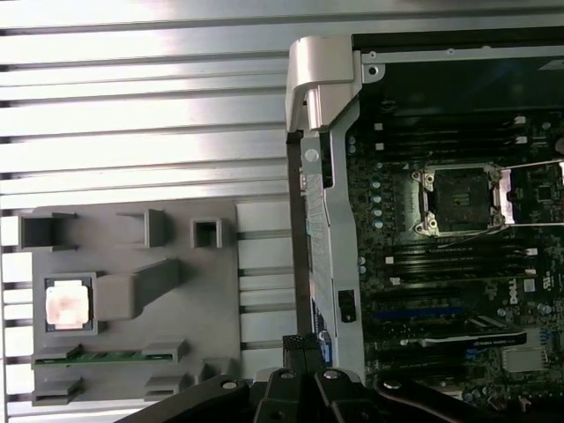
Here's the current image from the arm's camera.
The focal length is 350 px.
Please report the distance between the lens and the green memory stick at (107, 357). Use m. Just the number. 0.351
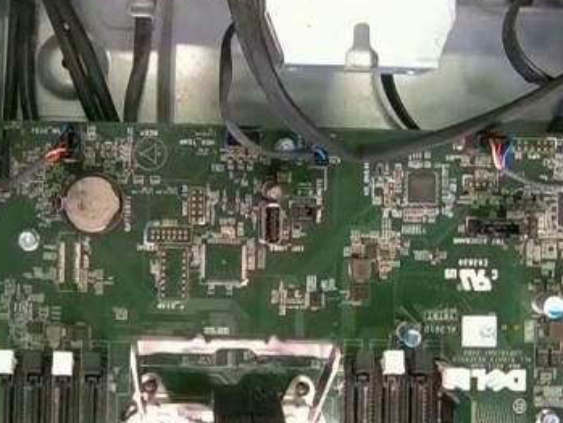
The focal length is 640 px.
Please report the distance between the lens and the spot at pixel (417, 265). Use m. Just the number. 0.249
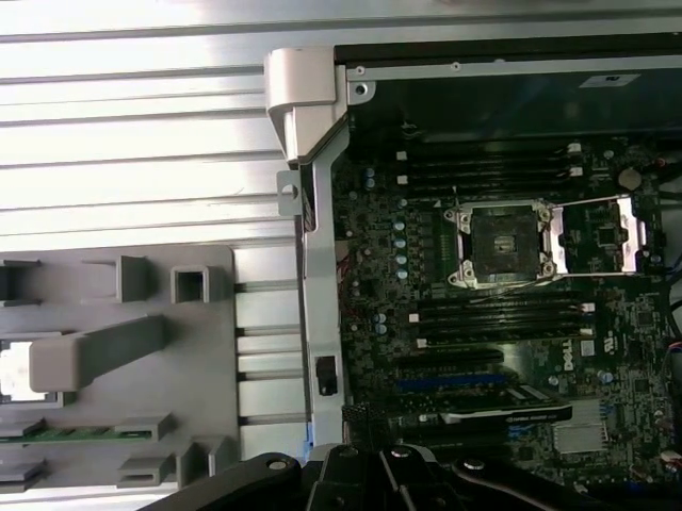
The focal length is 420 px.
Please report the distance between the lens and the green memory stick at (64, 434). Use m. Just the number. 0.351
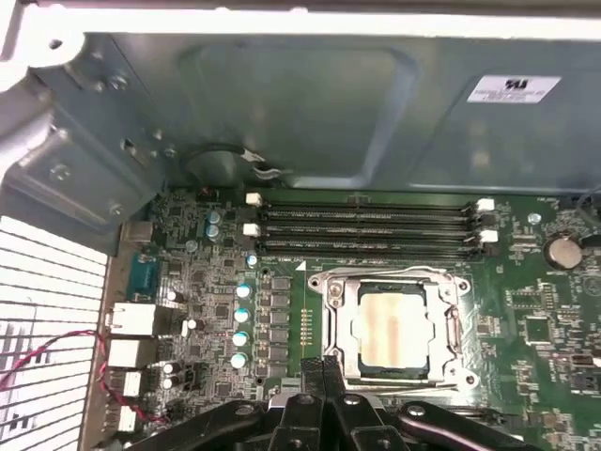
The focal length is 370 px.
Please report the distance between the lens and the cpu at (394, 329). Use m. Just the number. 0.222
